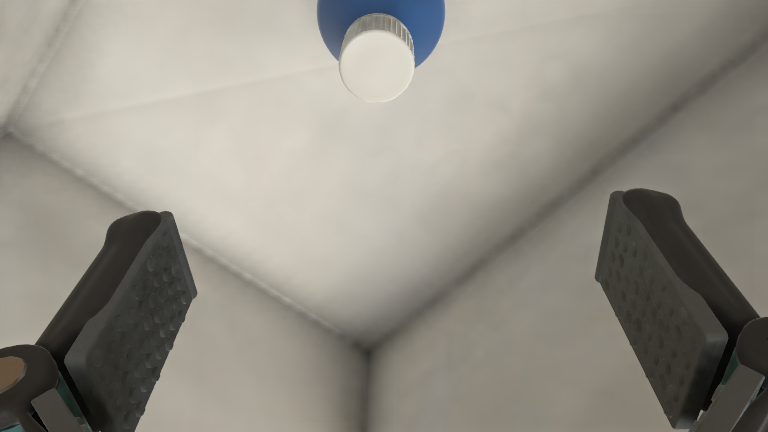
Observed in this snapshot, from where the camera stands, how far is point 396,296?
1.771 ft

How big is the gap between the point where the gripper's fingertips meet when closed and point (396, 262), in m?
0.383

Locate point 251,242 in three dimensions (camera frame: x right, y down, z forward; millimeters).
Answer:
(-115, 23, 508)

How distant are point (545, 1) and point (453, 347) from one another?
27.0 cm

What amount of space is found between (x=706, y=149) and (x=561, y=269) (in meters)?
0.125

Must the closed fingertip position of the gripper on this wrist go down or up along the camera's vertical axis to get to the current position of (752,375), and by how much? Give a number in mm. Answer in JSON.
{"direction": "down", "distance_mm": 17}

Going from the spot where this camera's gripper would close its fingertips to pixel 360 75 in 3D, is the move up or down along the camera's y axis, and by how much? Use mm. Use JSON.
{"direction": "up", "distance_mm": 58}

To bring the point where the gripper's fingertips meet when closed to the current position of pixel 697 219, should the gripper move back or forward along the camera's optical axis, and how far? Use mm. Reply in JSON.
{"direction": "forward", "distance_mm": 219}

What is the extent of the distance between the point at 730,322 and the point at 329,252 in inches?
16.93

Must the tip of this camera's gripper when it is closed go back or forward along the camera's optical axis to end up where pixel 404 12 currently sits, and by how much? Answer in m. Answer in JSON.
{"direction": "forward", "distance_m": 0.102}

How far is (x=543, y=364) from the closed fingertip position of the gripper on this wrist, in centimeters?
28.6

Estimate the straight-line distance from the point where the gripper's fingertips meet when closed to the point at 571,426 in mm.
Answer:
259

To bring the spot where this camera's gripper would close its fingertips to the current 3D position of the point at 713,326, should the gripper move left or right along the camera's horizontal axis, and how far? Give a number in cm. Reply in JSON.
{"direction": "right", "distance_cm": 5.1}

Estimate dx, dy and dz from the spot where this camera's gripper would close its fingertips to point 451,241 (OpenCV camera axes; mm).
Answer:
(57, 16, 367)

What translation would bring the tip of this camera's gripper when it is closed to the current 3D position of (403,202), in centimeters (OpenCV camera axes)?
(1.4, -1.7, 34.6)

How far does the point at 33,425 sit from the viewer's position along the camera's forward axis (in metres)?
0.085

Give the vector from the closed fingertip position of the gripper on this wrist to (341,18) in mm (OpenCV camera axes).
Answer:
(-20, -89, 109)

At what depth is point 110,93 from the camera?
433 millimetres

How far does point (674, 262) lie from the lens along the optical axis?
0.346 ft

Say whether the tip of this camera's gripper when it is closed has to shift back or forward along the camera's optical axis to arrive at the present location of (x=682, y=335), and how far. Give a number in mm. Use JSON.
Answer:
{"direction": "back", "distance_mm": 37}
